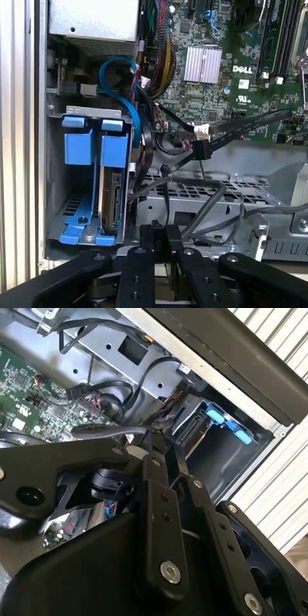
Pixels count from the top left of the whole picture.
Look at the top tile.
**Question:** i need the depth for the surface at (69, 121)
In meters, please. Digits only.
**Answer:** 0.193

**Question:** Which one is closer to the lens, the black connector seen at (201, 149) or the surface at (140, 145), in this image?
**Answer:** black connector seen at (201, 149)

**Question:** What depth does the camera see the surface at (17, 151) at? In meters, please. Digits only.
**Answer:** 0.352

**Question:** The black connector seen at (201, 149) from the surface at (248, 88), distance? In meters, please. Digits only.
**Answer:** 0.209

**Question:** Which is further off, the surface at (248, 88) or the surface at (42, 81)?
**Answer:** surface at (248, 88)

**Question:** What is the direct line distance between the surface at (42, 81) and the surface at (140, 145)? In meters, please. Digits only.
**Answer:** 0.122

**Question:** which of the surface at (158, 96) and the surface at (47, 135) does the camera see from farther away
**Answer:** surface at (158, 96)

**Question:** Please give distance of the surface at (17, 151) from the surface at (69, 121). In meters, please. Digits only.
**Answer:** 0.207

